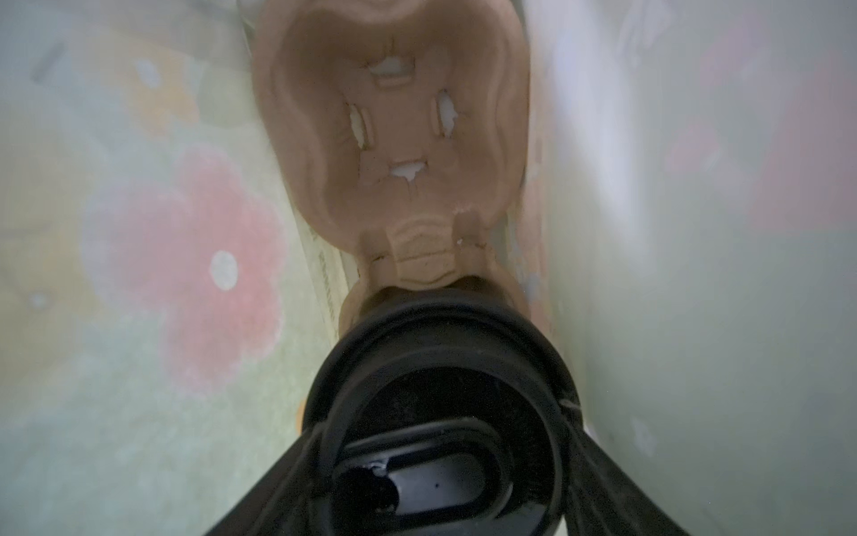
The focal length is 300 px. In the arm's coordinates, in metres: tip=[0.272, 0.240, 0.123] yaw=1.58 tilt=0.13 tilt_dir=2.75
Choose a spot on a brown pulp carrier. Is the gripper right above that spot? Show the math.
Brown pulp carrier: at (394, 139)
Going straight down, the gripper lands at: (437, 435)
Error right in the image ≈ -0.016 m
Error up in the image ≈ 0.083 m
Image right, in the arm's axes = (cos(yaw), sin(yaw)) = (cos(1.58), sin(1.58)) = (-0.009, 1.000)
Image up, in the arm's axes = (-sin(yaw), cos(yaw)) = (-1.000, -0.009)
Move = error right × image right + error up × image up = -0.016 × (-0.009, 1.000) + 0.083 × (-1.000, -0.009) = (-0.083, -0.017) m
New position = tip + move = (0.272, 0.240) + (-0.083, -0.017) = (0.189, 0.223) m
Length of the move = √((-0.083)² + (-0.017)²) = 0.085 m
Lined up (within 0.02 m)? 0.085 ≥ 0.02, so no
